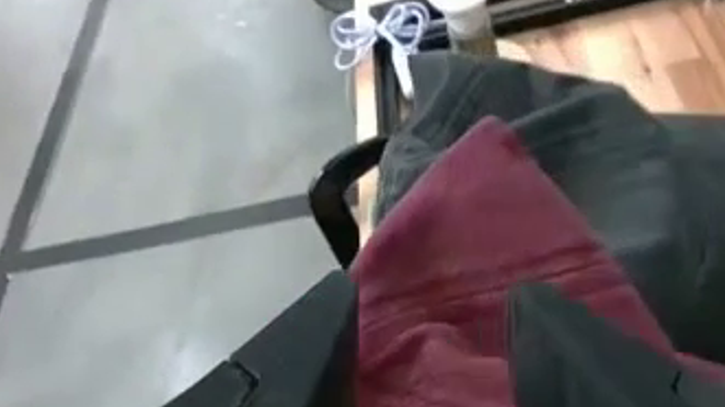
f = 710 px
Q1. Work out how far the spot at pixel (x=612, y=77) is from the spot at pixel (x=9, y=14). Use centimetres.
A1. ~303.9 cm

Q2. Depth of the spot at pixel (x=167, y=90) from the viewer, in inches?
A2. I'd estimate 92.5 in.

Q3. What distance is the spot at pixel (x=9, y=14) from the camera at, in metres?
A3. It's about 3.036 m away.

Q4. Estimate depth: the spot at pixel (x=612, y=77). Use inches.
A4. Depth: 25.0 in.

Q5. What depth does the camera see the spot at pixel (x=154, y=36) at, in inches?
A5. I'd say 101.7 in.

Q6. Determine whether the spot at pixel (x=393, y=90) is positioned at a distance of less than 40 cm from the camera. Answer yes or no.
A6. No.

